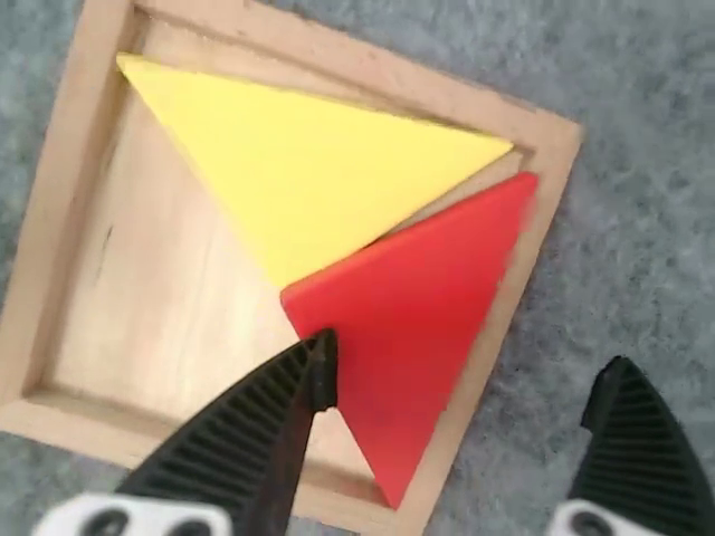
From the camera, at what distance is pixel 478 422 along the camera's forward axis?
145mm

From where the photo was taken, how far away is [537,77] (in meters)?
0.133

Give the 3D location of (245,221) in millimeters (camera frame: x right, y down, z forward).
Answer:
(-27, -10, 130)

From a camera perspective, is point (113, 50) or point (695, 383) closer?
point (113, 50)

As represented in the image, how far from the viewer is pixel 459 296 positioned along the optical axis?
0.131 meters

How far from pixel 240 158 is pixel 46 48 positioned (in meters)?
0.056

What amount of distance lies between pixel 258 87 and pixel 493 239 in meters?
0.070

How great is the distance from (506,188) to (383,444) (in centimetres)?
7.4

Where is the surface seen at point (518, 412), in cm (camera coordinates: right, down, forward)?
(4.8, 4.3, 14.5)

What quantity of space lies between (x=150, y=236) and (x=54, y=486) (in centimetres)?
7.7

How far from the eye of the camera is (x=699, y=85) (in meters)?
0.135

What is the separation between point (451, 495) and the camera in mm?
148

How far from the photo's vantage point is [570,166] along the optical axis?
0.423ft

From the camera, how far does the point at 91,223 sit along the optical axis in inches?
5.16

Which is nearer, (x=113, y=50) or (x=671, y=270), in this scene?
(x=113, y=50)

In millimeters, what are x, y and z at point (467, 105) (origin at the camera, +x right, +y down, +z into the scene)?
(29, -39, 126)

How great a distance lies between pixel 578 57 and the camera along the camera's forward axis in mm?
133

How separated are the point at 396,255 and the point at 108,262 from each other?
0.076m

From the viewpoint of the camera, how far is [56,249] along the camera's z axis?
127 millimetres

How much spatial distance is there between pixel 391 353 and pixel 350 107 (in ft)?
0.208
